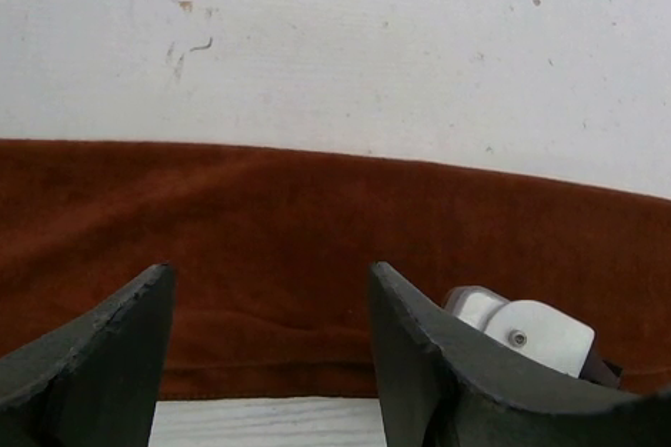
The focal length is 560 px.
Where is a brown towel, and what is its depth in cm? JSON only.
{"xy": [14, 234], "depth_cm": 29.8}
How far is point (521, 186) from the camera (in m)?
0.384
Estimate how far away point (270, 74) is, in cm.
35.5
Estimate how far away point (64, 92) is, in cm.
32.0
